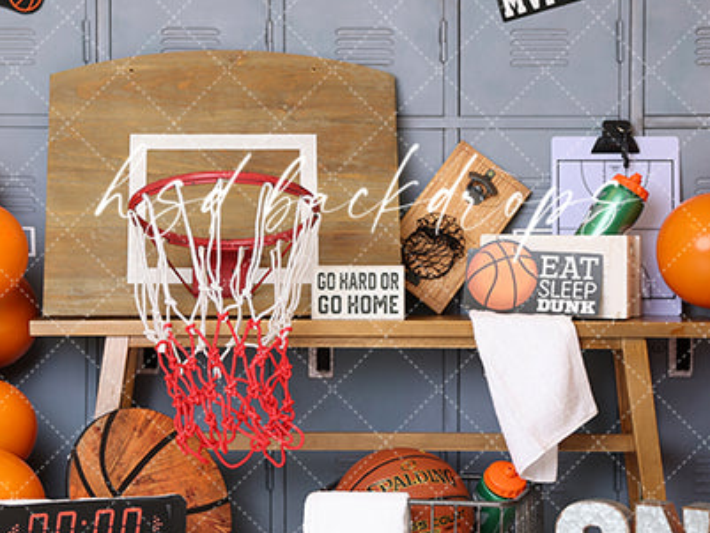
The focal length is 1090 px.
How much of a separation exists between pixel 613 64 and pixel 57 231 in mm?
1610

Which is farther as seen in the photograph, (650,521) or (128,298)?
(128,298)

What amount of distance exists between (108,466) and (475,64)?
146 centimetres

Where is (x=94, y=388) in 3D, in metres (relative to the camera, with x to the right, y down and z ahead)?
(-0.73, 0.34, 3.10)

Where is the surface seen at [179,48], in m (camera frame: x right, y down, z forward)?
(-0.50, -0.62, 3.07)

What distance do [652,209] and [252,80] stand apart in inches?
46.2

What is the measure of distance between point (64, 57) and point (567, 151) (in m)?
1.45

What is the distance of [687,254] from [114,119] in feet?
5.14

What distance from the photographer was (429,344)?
9.08 feet

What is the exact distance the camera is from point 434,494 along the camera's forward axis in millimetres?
2638

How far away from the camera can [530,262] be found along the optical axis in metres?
2.77

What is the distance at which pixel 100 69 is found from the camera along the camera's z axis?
3.01 m

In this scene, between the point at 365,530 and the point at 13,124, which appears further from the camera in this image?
the point at 13,124

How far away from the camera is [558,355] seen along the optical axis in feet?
8.68

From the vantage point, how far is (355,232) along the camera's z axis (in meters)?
2.96

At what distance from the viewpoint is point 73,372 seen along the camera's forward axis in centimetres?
310

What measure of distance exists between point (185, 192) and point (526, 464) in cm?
114

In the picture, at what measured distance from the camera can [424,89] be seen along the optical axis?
10.0 feet

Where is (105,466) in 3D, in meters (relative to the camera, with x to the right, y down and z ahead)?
(-0.60, 0.48, 2.65)

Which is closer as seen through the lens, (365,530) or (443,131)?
(365,530)

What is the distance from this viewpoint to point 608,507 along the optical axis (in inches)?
98.6
